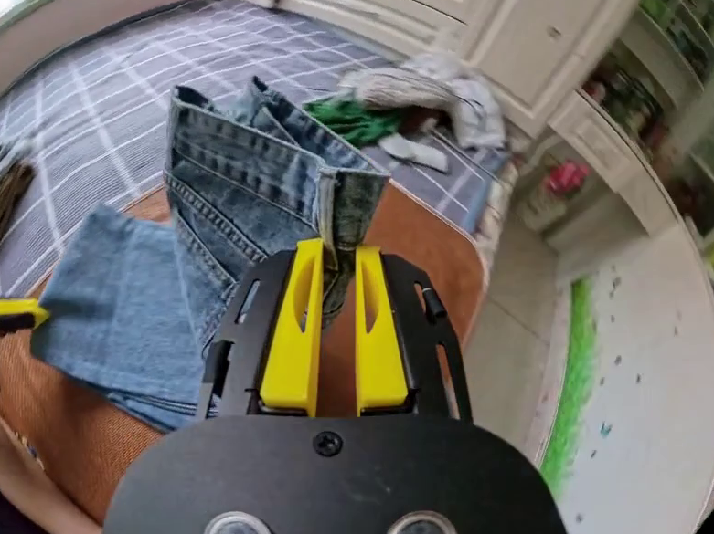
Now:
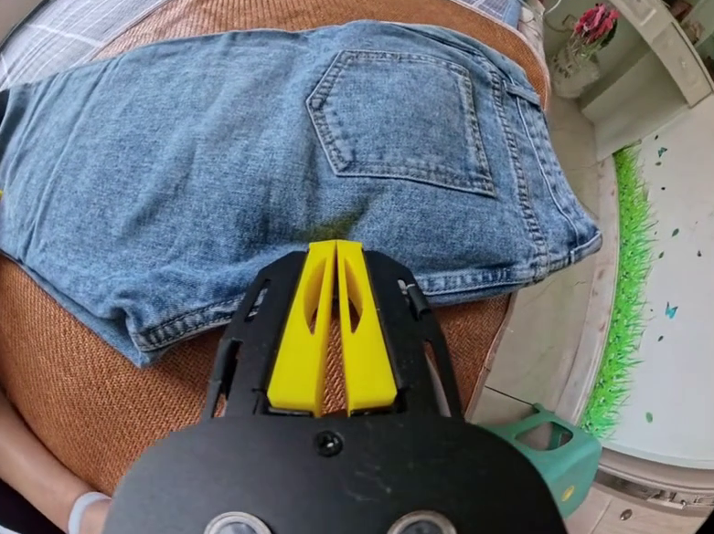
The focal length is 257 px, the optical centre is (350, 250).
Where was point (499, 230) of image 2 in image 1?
hidden
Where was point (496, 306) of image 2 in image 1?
hidden
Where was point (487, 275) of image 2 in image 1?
hidden
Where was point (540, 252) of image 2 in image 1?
hidden
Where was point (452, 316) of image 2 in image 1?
hidden
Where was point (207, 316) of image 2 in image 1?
hidden
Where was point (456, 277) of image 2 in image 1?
hidden
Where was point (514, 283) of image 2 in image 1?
hidden
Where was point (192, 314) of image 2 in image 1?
hidden
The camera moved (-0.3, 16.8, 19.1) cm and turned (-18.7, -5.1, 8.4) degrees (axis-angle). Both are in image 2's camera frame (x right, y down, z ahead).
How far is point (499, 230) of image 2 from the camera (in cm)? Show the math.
Match in image 1: hidden, so can't triangulate
Depth ≈ 20.2 cm
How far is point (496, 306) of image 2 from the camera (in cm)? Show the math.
Match in image 1: hidden, so can't triangulate
Depth ≈ 21.4 cm
